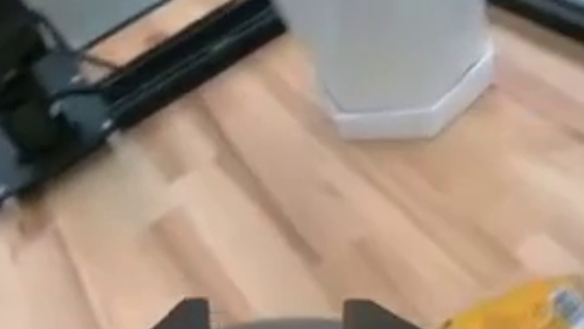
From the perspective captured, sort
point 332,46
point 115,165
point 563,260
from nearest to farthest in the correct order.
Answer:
point 563,260 < point 332,46 < point 115,165

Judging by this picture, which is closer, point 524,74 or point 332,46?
point 332,46

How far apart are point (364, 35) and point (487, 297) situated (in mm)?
174

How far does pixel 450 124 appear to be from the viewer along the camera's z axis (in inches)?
19.78

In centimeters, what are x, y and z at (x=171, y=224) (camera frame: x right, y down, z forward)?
(-9.0, 4.4, 51.5)

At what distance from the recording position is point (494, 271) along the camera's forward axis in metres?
0.403

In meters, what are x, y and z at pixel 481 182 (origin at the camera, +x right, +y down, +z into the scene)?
(0.117, 0.012, 0.455)

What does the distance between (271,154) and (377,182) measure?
3.74 inches

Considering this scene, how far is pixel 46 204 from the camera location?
1.910 ft

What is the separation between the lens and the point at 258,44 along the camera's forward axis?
0.656 meters

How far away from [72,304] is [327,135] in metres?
0.224

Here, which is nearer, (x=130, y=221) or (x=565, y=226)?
(x=565, y=226)

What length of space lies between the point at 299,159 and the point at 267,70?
0.129 meters

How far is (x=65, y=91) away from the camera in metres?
0.600

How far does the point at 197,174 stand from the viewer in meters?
0.548

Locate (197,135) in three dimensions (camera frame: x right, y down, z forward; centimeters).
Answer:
(-8.0, -2.4, 58.4)

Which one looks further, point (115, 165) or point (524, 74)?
point (115, 165)

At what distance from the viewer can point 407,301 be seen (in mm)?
405

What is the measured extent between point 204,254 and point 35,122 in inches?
8.48

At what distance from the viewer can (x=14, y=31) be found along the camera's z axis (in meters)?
0.534

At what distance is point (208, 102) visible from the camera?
0.615 metres

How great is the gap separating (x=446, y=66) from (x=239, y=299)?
20.4cm

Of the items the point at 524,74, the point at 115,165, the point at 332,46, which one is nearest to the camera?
the point at 332,46
